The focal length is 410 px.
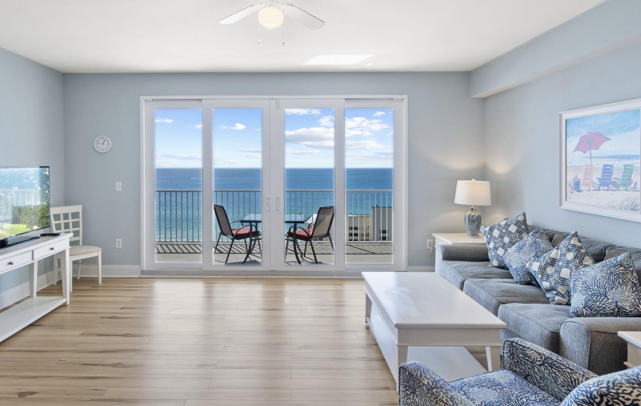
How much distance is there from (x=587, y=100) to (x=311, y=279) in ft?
11.0

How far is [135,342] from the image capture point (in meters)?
3.11

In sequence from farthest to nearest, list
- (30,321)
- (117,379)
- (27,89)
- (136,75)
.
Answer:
(136,75), (27,89), (30,321), (117,379)

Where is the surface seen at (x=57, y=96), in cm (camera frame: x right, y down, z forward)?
(-319, -129, 481)

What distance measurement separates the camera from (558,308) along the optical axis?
270 centimetres

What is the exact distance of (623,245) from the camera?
118 inches

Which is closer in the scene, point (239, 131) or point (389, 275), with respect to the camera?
point (389, 275)

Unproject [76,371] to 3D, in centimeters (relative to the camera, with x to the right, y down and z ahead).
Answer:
(-160, 111, 265)

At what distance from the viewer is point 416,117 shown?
5.08m

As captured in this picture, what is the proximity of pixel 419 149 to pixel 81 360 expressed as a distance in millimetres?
4107

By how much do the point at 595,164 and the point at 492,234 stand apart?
40.9 inches

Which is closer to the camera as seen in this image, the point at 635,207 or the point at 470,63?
the point at 635,207

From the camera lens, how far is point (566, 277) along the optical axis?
2803mm

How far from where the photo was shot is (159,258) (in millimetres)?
5975

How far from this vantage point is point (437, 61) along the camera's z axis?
4532mm

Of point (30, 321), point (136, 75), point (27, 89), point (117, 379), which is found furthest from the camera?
point (136, 75)

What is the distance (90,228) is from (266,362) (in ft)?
11.4

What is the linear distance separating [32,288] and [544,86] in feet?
17.5

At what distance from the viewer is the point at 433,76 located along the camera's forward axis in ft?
16.6

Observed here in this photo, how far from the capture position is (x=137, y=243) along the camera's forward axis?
5.06 m

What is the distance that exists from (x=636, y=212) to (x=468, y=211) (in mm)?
2372

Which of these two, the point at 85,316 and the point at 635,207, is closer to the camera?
the point at 635,207

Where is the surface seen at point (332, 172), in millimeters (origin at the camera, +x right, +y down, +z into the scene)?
(152, -383, 5120)
